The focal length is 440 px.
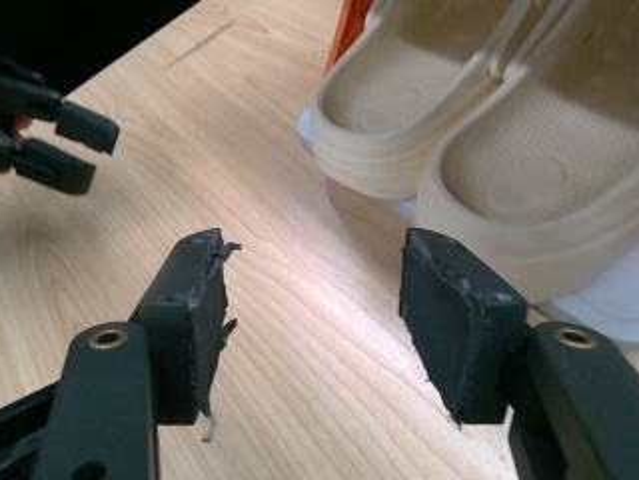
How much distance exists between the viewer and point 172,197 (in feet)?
1.04

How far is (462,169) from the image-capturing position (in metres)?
0.21

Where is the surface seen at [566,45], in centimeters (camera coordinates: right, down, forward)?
(12.0, -9.6, 22.4)

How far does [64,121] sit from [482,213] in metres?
0.26

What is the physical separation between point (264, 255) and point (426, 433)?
13.4 centimetres

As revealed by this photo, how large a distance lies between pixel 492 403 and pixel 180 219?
262 mm

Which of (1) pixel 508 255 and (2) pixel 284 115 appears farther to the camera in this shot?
(2) pixel 284 115

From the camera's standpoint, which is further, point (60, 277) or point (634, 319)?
point (60, 277)

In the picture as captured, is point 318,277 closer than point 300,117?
Yes

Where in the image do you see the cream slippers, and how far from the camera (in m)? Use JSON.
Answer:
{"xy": [494, 151], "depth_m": 0.221}

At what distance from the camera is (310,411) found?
217 millimetres

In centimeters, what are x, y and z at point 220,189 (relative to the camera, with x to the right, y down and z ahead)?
(-7.2, -3.7, 31.1)

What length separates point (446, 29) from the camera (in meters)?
0.28

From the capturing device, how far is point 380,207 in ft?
0.90

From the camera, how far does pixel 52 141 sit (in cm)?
39.1

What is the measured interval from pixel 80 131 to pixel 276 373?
0.21 m

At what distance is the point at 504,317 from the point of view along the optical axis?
0.241ft

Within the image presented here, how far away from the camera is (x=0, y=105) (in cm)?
25.5
